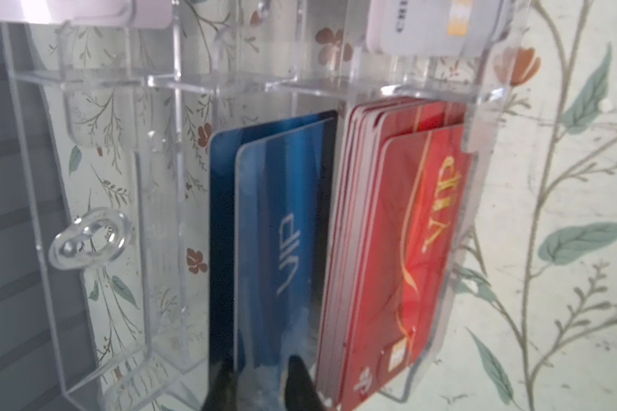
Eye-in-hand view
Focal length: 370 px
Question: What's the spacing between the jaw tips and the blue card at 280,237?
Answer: 3.4 centimetres.

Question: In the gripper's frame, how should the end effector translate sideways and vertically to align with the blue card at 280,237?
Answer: 0.7 centimetres right, 2.6 centimetres up.

